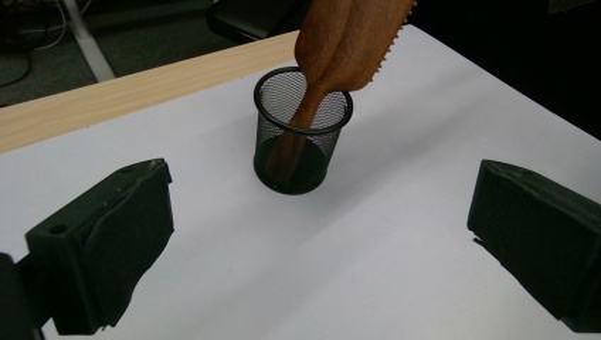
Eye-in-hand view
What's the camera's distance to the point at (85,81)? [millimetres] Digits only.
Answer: 1287
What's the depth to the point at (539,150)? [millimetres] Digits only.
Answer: 435
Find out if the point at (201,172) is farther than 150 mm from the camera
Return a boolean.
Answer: True
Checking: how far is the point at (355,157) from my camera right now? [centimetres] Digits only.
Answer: 37.3
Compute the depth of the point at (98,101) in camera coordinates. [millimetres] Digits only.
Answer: 397
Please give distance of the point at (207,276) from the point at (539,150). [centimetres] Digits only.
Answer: 46.9
